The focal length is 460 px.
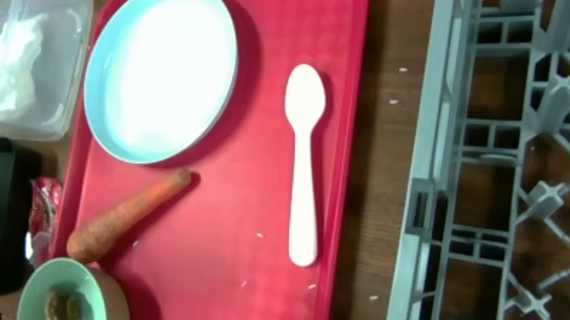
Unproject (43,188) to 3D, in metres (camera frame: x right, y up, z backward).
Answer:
(-0.265, -0.031, -0.474)

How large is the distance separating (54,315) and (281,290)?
0.223m

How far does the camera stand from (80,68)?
0.502m

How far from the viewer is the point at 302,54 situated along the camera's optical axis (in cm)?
39.8

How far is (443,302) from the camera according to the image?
32.3 cm

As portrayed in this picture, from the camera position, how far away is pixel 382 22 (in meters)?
0.378

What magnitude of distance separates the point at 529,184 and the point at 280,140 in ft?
0.584

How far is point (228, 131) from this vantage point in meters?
0.412

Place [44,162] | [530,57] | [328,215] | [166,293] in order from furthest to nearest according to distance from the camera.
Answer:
1. [44,162]
2. [166,293]
3. [328,215]
4. [530,57]

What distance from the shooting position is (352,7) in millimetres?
388

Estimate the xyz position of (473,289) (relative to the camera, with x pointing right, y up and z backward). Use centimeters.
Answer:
(12.0, -8.4, -31.7)

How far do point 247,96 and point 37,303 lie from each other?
11.17 inches

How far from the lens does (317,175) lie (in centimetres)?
37.0

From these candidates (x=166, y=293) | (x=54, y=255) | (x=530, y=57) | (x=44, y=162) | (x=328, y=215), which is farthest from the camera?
(x=44, y=162)

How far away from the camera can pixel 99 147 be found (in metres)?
0.473

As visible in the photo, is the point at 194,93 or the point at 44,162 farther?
the point at 44,162

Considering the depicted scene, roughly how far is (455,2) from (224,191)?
23.0 centimetres

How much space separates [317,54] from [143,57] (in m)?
0.188

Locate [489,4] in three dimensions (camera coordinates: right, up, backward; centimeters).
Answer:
(14.0, 10.8, -34.4)

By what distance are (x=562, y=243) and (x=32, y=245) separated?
468 mm

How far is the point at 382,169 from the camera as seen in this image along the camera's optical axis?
0.356 meters

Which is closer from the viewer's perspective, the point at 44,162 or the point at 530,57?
the point at 530,57

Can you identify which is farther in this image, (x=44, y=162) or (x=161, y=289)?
(x=44, y=162)
